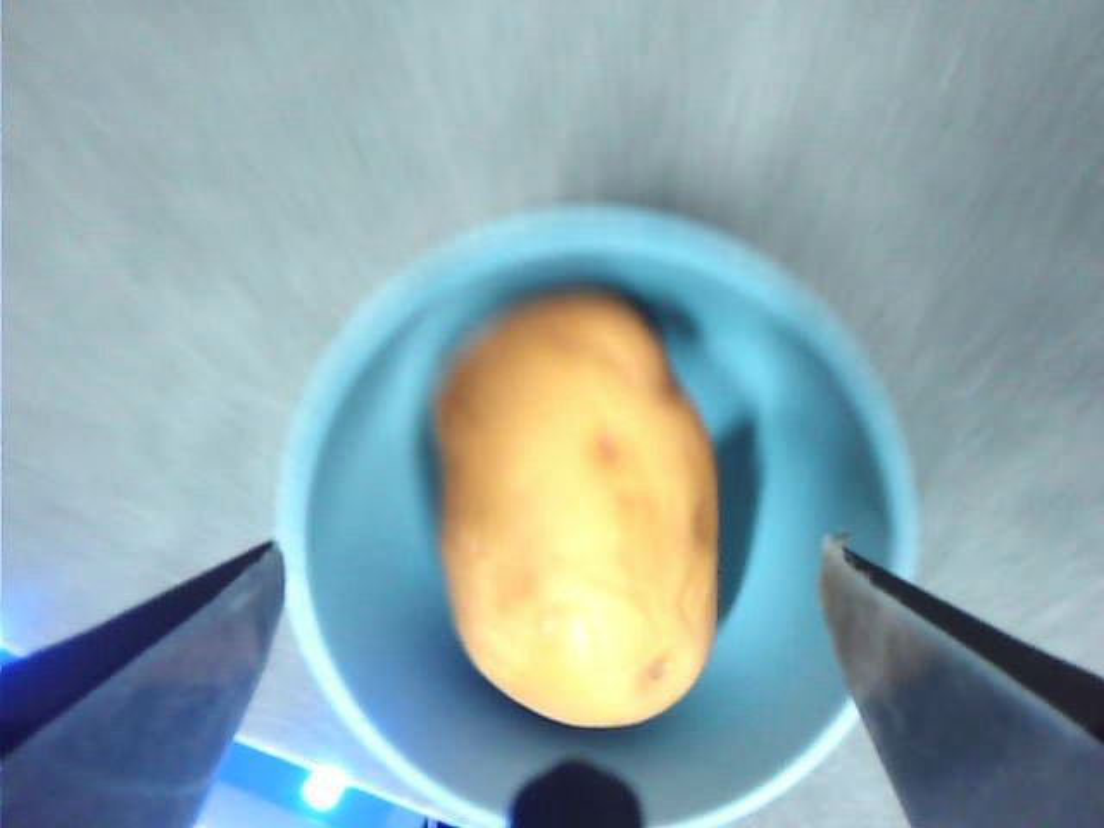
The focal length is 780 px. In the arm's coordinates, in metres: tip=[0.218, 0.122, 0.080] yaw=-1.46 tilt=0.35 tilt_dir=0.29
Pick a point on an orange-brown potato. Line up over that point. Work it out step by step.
Orange-brown potato: pixel (580, 502)
Spot straight below the gripper: (568, 549)
Error right in the picture: about 0.003 m
Error up in the picture: about 0.008 m
Picture right, in the arm's axes = (cos(yaw), sin(yaw)) = (cos(-1.46), sin(-1.46)) = (0.111, -0.994)
Picture up, in the arm's axes = (-sin(yaw), cos(yaw)) = (0.994, 0.111)
Move = error right * picture right + error up * picture up = 0.003 * (0.111, -0.994) + 0.008 * (0.994, 0.111) = (0.008, -0.002) m
New position = tip + move = (0.218, 0.122) + (0.008, -0.002) = (0.226, 0.120) m
Distance to move = sqrt(0.008^2 + (-0.002)^2) = 0.008 m
Lined up before moving (within 0.02 m)? 0.008 < 0.02, so yes
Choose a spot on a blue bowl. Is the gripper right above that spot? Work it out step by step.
Blue bowl: pixel (354, 449)
Spot straight below the gripper: (568, 549)
Error right in the picture: about -0.049 m
Error up in the picture: about 0.015 m
Picture right, in the arm's axes = (cos(yaw), sin(yaw)) = (cos(-1.46), sin(-1.46)) = (0.111, -0.994)
Picture up, in the arm's axes = (-sin(yaw), cos(yaw)) = (0.994, 0.111)
Move = error right * picture right + error up * picture up = -0.049 * (0.111, -0.994) + 0.015 * (0.994, 0.111) = (0.009, 0.050) m
New position = tip + move = (0.218, 0.122) + (0.009, 0.050) = (0.227, 0.172) m
Distance to move = sqrt(0.009^2 + 0.050^2) = 0.051 m
Lined up (within 0.02 m)? 0.051 >= 0.02, so no
